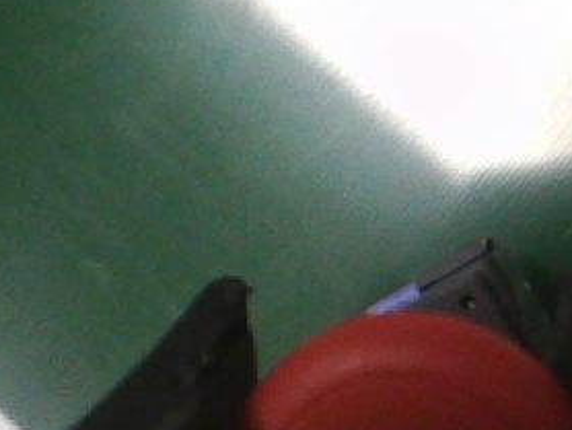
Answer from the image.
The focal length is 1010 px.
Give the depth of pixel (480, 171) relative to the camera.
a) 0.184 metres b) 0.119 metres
a
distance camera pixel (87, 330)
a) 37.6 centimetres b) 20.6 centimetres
b
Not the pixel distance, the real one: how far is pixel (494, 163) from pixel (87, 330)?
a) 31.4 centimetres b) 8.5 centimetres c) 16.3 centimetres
b
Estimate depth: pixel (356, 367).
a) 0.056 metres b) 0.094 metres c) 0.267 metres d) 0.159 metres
b
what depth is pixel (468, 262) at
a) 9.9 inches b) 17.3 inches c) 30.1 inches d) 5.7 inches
d
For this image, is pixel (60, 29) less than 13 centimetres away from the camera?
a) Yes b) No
b
